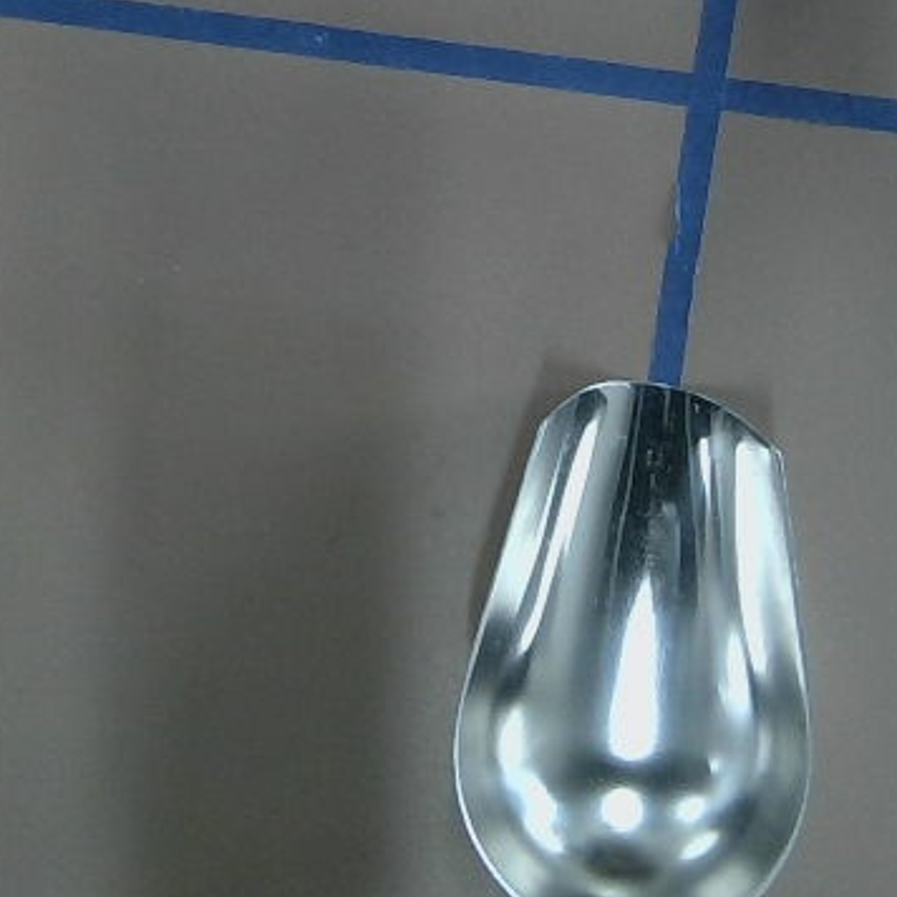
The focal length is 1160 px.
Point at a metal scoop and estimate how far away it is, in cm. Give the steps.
Position in the image: (631, 729)
Edge pixels: (477, 639), (799, 639)
Span in the image = 799 - 477 = 322 px
Actual span ~ 9.3 cm
Distance from the camera = focal length * actual span / span in the image = 1160 * 9.3 / 322 = 33.5 cm
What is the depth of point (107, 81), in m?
0.36
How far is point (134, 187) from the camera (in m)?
0.36
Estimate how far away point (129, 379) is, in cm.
36.1
